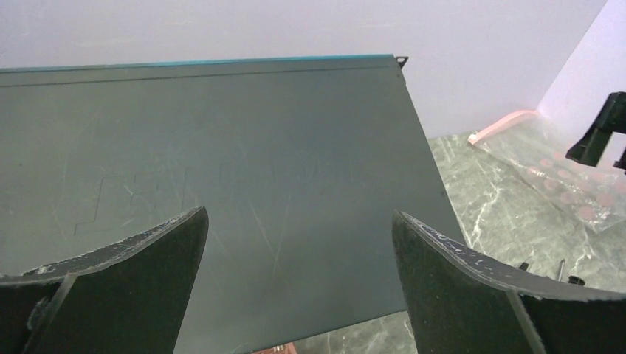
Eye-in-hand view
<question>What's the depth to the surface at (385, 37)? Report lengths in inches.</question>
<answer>22.4 inches</answer>
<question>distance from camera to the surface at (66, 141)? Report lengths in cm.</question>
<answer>28.1 centimetres</answer>
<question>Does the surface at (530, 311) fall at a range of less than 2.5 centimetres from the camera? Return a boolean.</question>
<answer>False</answer>
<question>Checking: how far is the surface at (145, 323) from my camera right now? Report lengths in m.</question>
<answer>0.095 metres</answer>
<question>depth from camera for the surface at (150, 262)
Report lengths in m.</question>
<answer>0.097 metres</answer>
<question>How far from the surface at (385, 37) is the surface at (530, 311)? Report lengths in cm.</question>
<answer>59.3 centimetres</answer>
